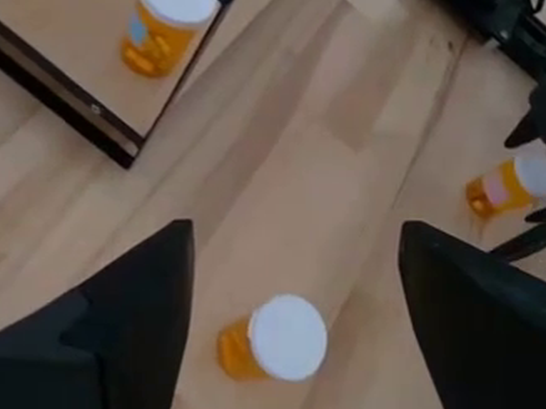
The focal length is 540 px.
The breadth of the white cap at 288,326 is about 5 centimetres.
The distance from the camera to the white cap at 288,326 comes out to 30 centimetres.
